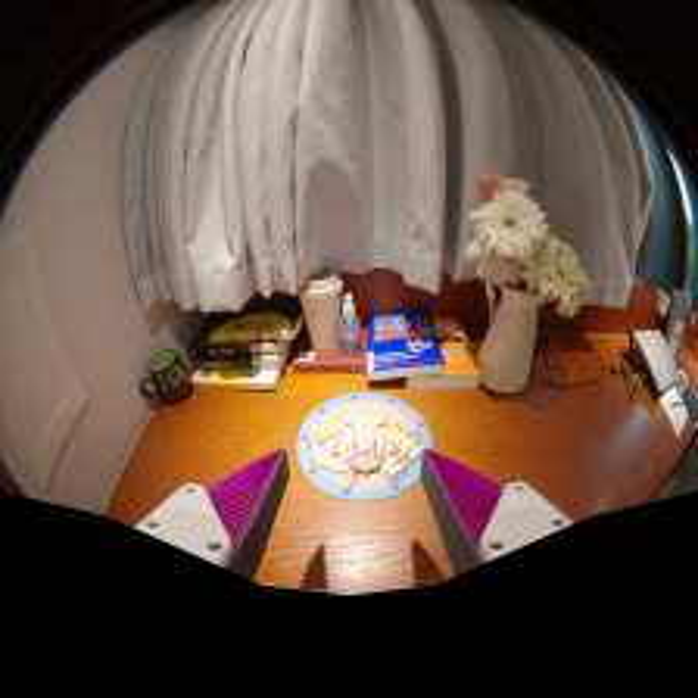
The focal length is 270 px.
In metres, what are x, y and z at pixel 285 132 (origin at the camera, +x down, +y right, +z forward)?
(-0.326, -0.097, 0.304)

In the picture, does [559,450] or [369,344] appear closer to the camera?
[559,450]

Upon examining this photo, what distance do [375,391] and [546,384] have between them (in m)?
0.39

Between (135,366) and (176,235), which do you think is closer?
(176,235)

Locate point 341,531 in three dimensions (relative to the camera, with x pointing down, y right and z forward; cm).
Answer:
(24.7, -1.1, 30.7)

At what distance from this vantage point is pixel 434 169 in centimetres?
33.4

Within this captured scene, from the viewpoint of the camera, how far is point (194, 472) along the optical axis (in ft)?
1.24

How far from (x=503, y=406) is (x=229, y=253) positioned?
1.832ft

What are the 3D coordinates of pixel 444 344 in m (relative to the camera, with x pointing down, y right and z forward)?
(-0.008, 0.202, 0.562)

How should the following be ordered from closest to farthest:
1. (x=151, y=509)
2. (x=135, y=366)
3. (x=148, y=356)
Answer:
(x=151, y=509) < (x=135, y=366) < (x=148, y=356)

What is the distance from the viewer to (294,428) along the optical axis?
0.46 m

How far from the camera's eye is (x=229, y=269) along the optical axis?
1.286 feet

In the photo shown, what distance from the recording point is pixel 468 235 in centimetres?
43.3

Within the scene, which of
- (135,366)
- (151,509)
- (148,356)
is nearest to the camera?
(151,509)

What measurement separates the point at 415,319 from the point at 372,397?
0.22 meters

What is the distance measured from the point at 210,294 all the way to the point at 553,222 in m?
0.73

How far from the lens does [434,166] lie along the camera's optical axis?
1.086ft

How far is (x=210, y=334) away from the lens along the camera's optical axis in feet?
1.89

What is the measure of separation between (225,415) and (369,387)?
29.0 centimetres

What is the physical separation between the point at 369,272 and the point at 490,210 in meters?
0.33

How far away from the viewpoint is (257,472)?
0.401 ft

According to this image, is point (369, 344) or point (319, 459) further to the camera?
point (369, 344)

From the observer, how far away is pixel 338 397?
51.5 cm
